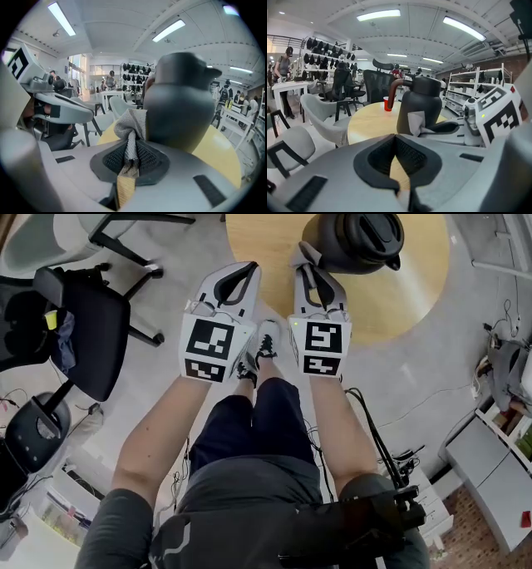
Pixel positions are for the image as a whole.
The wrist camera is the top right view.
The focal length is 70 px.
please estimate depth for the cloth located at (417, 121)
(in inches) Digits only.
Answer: 6.2
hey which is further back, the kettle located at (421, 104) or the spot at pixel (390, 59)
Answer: spot at pixel (390, 59)
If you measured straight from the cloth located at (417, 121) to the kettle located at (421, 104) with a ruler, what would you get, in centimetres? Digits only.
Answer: 5.0
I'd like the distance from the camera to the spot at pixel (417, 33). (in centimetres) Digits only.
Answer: 201.4
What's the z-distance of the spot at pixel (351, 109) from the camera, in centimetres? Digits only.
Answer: 182.3
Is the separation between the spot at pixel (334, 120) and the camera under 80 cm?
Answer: No.
